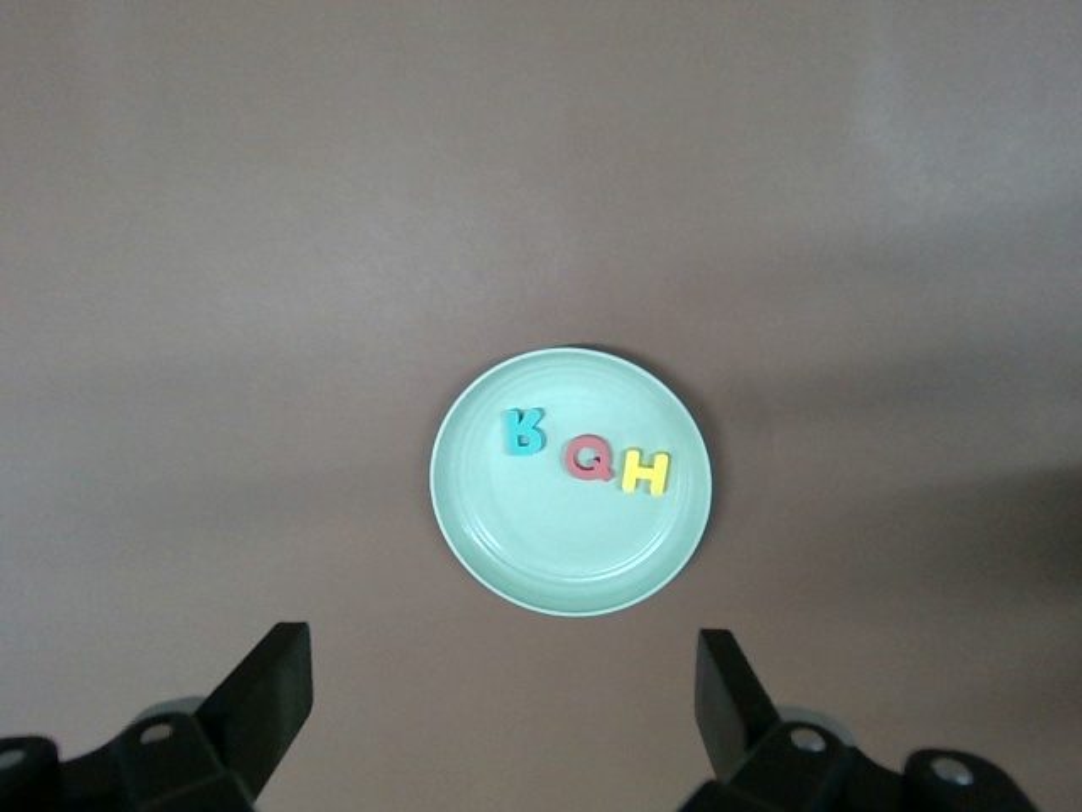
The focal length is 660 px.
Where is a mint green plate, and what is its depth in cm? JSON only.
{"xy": [558, 542], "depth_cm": 49.6}
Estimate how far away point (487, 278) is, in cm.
46.7
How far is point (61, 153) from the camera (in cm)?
48.5
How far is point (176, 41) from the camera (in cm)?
45.8
